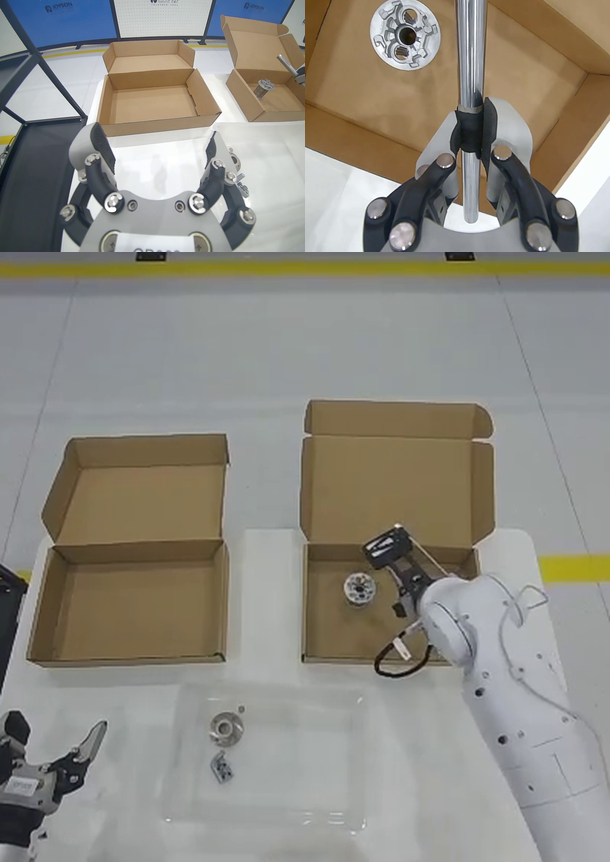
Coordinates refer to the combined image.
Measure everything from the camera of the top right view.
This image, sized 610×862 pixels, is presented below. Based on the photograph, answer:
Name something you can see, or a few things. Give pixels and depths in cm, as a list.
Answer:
- polished steel rod (470, 17): 8.1 cm

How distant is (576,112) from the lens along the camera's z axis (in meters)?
0.23

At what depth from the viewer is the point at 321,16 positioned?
0.19 metres

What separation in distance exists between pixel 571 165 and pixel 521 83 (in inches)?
4.54

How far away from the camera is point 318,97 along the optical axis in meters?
0.23

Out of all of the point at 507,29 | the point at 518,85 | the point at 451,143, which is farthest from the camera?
the point at 518,85

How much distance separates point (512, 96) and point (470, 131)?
0.438ft

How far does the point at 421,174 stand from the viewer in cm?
8.6

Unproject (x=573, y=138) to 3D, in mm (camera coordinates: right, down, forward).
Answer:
(147, 19, 220)

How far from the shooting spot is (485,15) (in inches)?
3.29

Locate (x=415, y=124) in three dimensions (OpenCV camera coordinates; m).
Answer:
(-0.055, -0.001, 0.244)

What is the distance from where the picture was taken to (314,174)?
0.27 meters

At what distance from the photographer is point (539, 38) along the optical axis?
0.20 metres

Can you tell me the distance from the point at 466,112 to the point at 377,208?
63 millimetres

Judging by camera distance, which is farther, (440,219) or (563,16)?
(563,16)

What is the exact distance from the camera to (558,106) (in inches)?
9.29

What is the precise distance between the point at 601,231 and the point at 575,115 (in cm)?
146.2

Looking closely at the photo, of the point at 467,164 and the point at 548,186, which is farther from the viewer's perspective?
the point at 548,186
